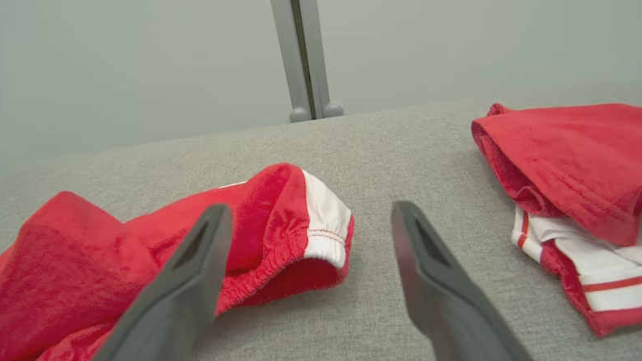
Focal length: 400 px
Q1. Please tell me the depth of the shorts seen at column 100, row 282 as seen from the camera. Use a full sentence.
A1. The distance between the lens and the shorts seen at column 100, row 282 is 20.0 centimetres.

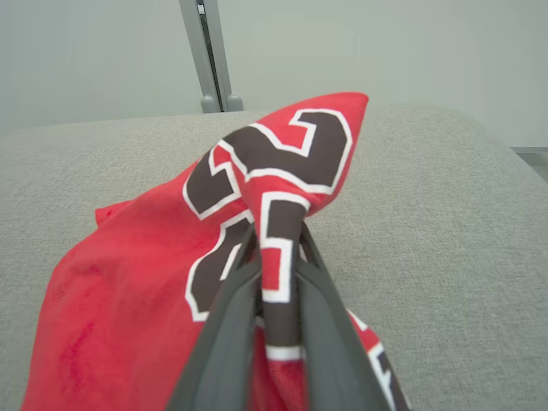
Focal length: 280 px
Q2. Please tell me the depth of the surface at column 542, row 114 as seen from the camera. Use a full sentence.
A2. The distance between the lens and the surface at column 542, row 114 is 75.3 centimetres.

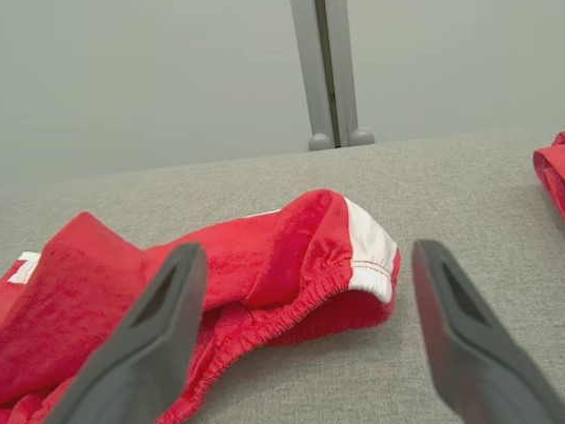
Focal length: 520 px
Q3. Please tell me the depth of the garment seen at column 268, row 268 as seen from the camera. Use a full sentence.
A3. The distance between the lens and the garment seen at column 268, row 268 is 26.2 centimetres.

